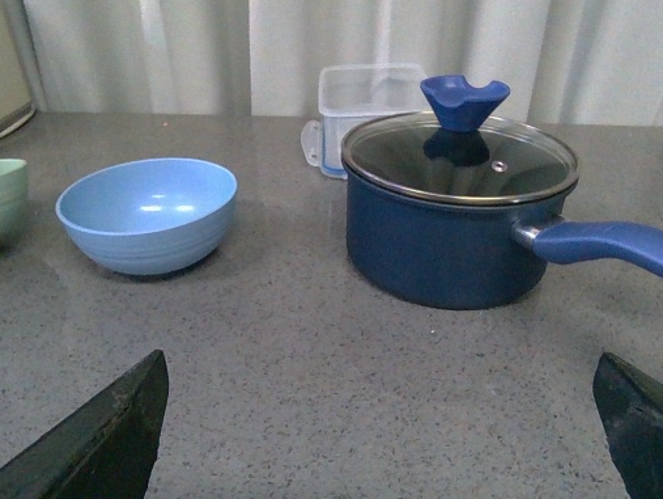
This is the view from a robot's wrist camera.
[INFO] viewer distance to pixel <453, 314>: 14.2in
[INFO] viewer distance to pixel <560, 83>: 28.4in
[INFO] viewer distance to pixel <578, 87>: 28.6in
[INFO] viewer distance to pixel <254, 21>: 26.9in
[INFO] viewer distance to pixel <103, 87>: 29.9in
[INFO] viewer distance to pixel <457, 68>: 28.6in
